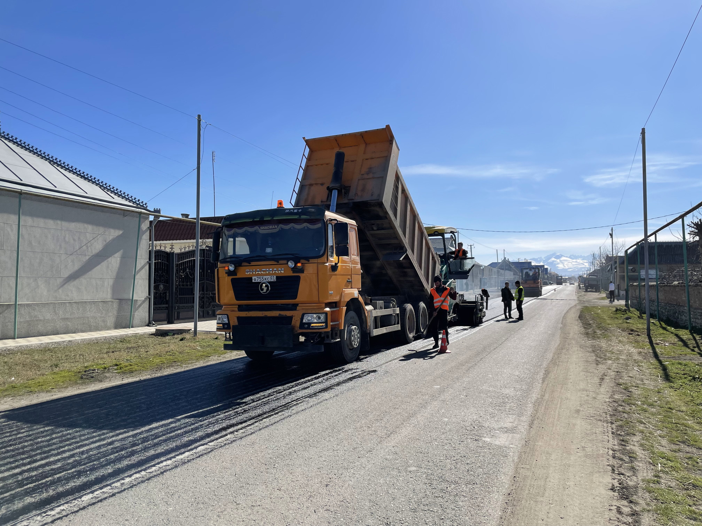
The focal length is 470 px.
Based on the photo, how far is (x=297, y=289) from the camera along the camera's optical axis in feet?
27.1

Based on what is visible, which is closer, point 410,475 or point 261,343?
point 410,475

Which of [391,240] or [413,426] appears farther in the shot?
[391,240]

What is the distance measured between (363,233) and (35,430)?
7.61 meters

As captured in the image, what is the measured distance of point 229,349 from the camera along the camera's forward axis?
8.58m

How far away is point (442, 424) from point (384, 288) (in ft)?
25.6

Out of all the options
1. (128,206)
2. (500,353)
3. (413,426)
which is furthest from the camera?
(128,206)

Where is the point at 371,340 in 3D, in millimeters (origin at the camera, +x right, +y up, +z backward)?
(557, -2142, -13055)

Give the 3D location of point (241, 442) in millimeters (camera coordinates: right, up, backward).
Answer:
(-1110, -1825, -4797)

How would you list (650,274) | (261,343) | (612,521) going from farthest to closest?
(650,274) → (261,343) → (612,521)

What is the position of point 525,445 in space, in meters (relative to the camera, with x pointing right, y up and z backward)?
(1.72, -1.80, -4.64)

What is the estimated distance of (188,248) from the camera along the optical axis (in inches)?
915

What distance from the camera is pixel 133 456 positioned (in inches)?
175

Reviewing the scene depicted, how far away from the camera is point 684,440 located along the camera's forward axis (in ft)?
15.4

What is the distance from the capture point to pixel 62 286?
14047mm

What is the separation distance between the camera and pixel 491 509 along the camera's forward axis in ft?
11.0

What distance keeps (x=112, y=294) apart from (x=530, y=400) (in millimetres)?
13869

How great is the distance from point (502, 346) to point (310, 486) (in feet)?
28.4

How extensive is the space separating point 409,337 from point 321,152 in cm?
520

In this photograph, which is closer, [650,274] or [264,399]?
[264,399]

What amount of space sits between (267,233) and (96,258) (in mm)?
9145

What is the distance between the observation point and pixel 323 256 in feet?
27.4

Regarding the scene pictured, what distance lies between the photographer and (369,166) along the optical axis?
1080 centimetres
